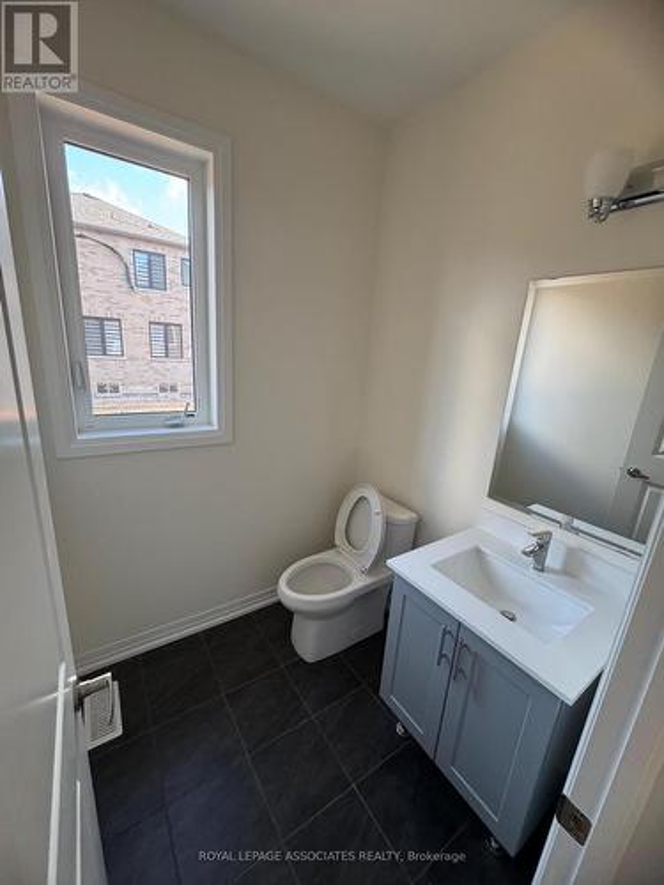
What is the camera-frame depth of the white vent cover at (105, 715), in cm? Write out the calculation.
Edges: (116, 681), (89, 750)
Actual size parallel to the image plane ~ 27.9 cm
Size in pixels = sqrt((116 - 89)**2 + (750 - 681)**2) = 74 px
Focal length ~ 370 px
Distance from the camera = focal length * actual size / size in pixels = 370 * 27.9 / 74 = 139.5 cm
